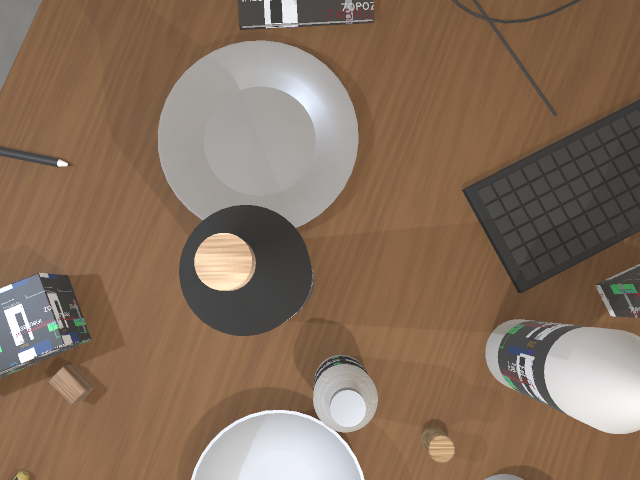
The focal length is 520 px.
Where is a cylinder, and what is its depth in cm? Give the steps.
Position in the image: (438, 444)
Endpoints: (424, 431), (451, 458)
Apparent size = sqrt((451 - 424)^2 + (458 - 431)^2) = 38 px
Physical size: about 3.7 cm
Depth = focal length * physical size / apparent size = 520 * 3.7 / 38 = 50.6 cm
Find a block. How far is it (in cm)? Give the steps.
Position in the image: (71, 384)
Endpoints: (58, 371), (84, 397)
Apparent size = sqrt((84 - 58)^2 + (397 - 371)^2) = 37 px
Physical size: about 3.9 cm
Depth = focal length * physical size / apparent size = 520 * 3.9 / 37 = 54.8 cm
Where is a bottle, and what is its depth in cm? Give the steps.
Position in the image: (344, 394)
Endpoints: (313, 393), (376, 393)
Apparent size = 376 - 313 = 63 px
Physical size: about 5.7 cm
Depth = focal length * physical size / apparent size = 520 * 5.7 / 63 = 47.0 cm
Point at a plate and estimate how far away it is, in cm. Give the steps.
Position in the image: (258, 132)
Endpoints: (159, 123), (358, 140)
Apparent size = sqrt((358 - 159)^2 + (140 - 123)^2) = 200 px
Physical size: about 22.1 cm
Depth = focal length * physical size / apparent size = 520 * 22.1 / 200 = 57.5 cm
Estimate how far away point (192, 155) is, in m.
0.585
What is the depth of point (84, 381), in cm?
55.5
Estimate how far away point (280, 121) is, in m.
0.595
